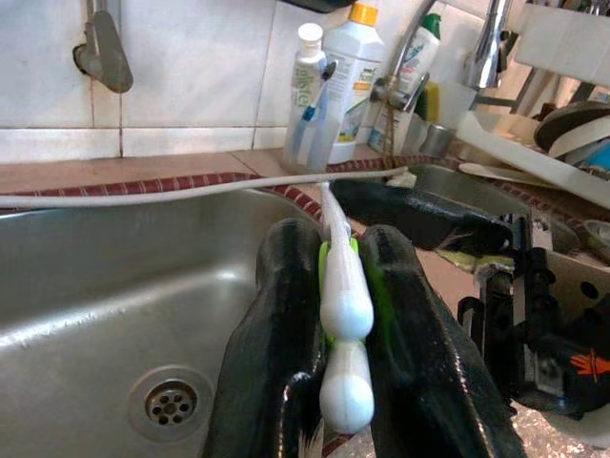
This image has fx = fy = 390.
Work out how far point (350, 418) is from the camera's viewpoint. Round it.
2 inches.
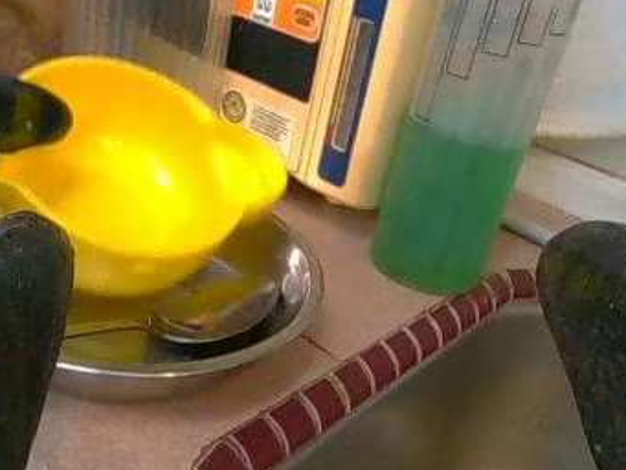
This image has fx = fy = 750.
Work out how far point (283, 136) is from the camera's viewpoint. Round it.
17 inches.
